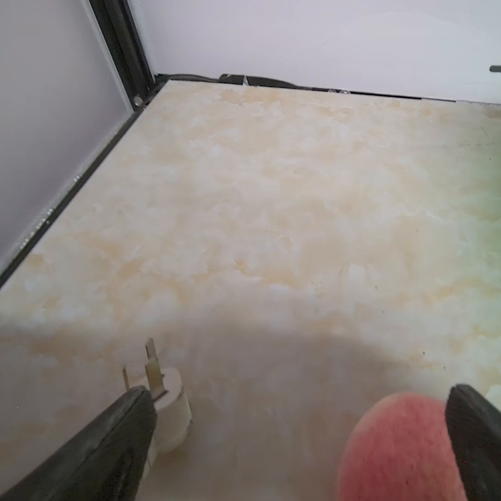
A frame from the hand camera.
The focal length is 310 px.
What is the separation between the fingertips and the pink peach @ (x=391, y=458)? 4 cm
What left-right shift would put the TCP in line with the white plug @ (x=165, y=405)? 6 cm to the left
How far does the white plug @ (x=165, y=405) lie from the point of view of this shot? 14 cm
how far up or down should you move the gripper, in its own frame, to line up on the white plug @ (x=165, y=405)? 4 cm down
